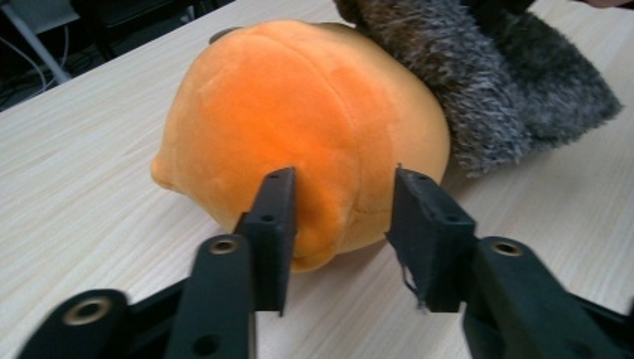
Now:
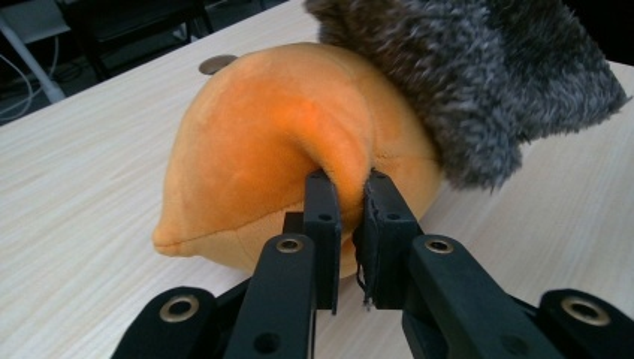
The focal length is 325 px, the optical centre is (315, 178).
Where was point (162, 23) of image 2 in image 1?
[169, 6]
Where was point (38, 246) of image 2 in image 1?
[52, 223]
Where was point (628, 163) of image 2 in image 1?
out of view
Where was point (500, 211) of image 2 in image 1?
[541, 177]
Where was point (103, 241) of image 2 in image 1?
[118, 217]
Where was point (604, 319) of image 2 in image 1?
on the gripper
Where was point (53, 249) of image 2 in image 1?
[67, 226]
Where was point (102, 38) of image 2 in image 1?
[110, 24]
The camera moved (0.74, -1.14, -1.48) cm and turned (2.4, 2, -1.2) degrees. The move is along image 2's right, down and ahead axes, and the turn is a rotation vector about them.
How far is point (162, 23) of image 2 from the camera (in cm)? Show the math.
Match in image 1: (169, 6)
Lens distortion: small
Without the rotation = (169, 6) rotated by (-2.4, -2, 1.2) degrees = (162, 17)
Disparity in y = 17 - 23 = -6 px, too small to triangulate
Depth by eye ≈ 114.4 cm
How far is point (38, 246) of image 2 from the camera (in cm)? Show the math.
Match in image 1: (52, 223)
Lens distortion: small
Without the rotation = (52, 223) rotated by (-2.4, -2, 1.2) degrees = (30, 233)
Disparity in y = 233 - 246 = -13 px
Pixels from centre = 233 - 178 = 55 px
Depth = (focal length × move down - pixels from centre × move ahead) / disparity = (325 × (-1.14) - 55 × (-1.48)) / (-13) = (-370.5 - (-81.4)) / (-13) = -289.1 / (-13) = 22.2 cm
